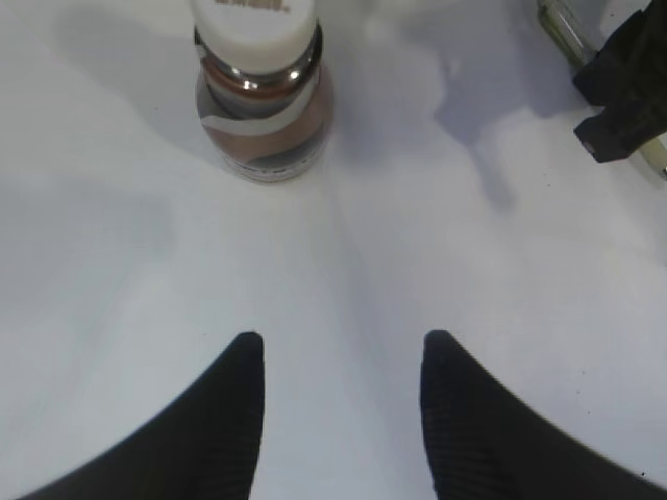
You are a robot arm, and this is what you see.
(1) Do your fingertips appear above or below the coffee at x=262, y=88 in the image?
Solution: In the image, the fingertips are below the coffee at x=262, y=88.
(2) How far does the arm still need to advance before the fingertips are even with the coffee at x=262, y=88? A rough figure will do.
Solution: 6 centimeters.
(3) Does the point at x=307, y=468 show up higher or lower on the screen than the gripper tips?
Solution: In the photo, the point at x=307, y=468 appears lower than the gripper tips.
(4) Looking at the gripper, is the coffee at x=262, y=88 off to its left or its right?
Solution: Pretty sure it's left.
